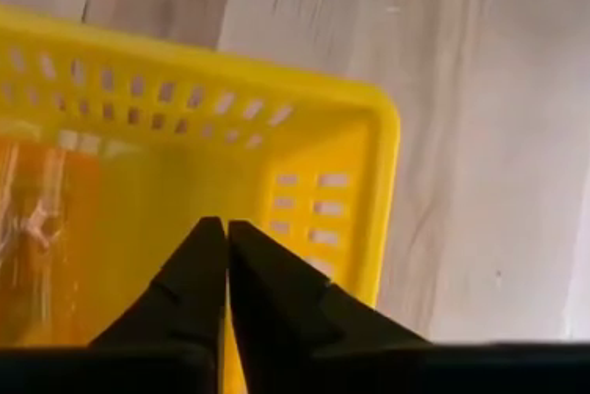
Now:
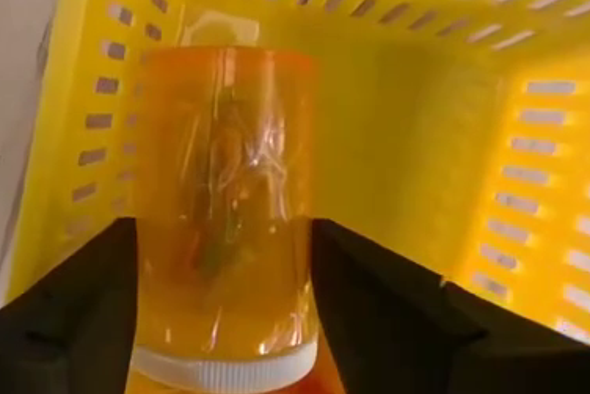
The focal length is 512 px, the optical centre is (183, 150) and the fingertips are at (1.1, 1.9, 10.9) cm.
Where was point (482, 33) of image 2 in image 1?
[232, 136]
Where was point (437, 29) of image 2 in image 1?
[195, 132]
